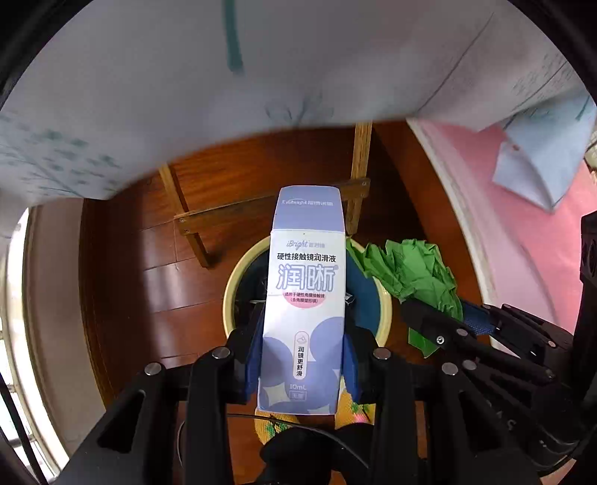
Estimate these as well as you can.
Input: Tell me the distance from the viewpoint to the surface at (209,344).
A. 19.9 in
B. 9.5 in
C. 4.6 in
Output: A.
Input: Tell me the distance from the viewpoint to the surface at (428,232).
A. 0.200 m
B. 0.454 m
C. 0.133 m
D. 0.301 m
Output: B.
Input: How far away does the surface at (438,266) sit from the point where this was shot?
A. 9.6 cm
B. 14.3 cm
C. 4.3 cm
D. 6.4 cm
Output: B.
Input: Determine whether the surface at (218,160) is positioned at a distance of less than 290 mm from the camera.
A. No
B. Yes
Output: A.
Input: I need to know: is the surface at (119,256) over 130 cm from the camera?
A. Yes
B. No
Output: B.
